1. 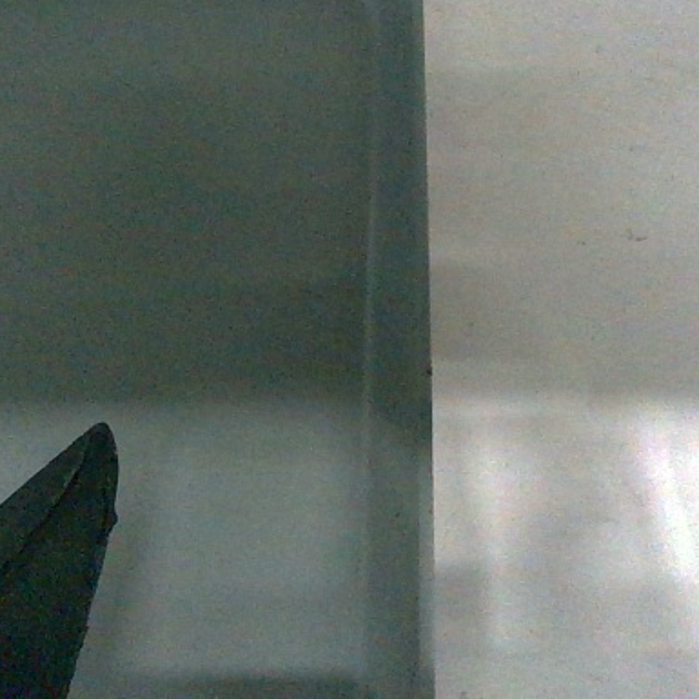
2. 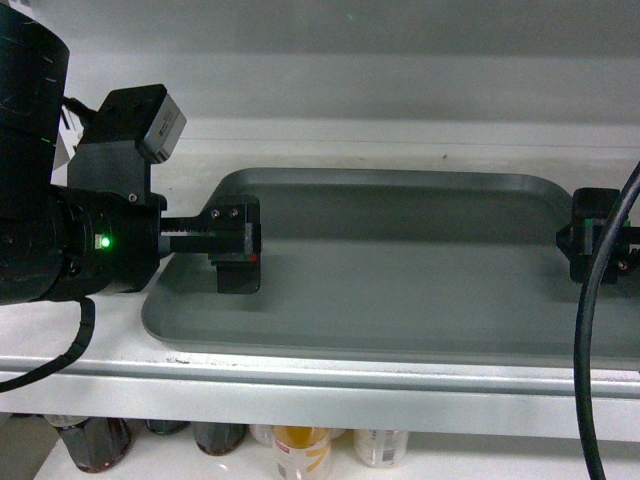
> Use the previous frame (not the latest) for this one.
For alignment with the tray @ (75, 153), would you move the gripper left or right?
Left
